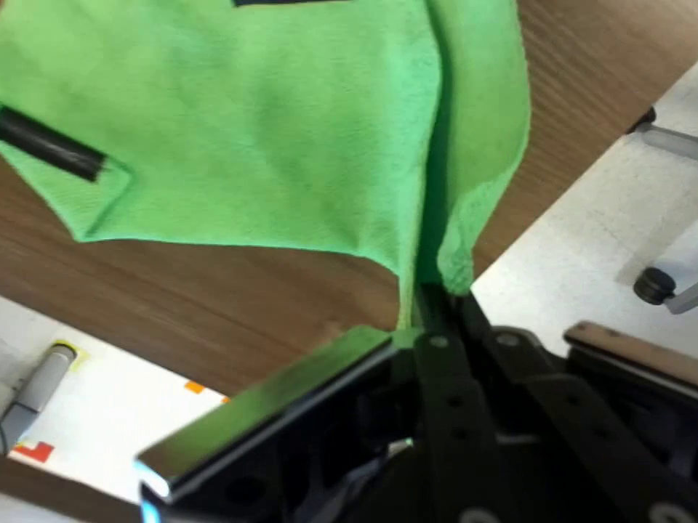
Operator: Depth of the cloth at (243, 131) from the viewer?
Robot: 24.4 centimetres
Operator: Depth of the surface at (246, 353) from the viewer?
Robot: 33.8 centimetres
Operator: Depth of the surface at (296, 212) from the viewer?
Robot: 26.3 centimetres
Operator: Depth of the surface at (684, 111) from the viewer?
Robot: 90.3 centimetres
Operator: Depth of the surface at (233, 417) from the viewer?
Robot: 9.6 centimetres
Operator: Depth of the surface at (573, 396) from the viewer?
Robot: 9.8 centimetres
